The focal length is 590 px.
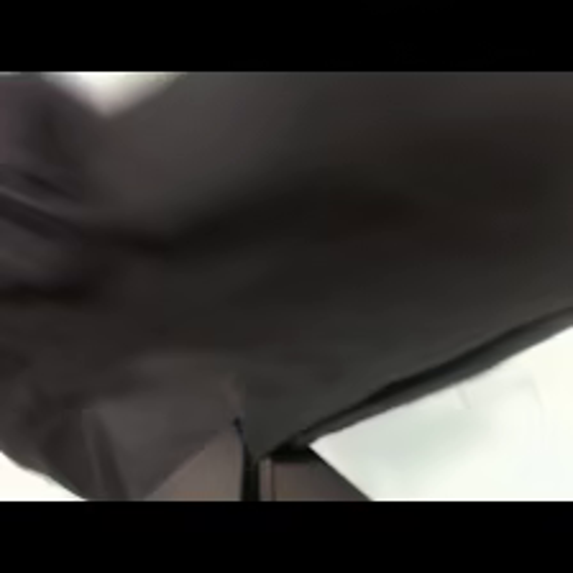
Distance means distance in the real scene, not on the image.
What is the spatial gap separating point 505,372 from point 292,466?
0.527 ft

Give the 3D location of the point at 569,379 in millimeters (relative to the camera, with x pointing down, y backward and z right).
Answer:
(26, -251, 136)

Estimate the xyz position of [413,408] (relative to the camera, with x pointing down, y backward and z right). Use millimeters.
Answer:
(46, -304, 85)

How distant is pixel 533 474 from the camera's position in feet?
0.887

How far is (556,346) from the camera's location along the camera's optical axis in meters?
0.253

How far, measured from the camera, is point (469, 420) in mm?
285

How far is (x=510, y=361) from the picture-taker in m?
0.267

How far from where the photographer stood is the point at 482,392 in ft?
0.911

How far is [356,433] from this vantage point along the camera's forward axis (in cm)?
32.9

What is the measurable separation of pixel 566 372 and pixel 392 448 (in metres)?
0.100

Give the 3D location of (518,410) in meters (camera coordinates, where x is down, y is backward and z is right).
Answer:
(0.042, -0.268, 0.123)

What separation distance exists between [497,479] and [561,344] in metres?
0.075

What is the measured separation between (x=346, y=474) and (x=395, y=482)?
1.19 inches

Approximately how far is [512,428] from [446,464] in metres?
0.042

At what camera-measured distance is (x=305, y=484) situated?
0.138 m

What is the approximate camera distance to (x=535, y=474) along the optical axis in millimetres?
270

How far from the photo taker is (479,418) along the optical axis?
0.281 m
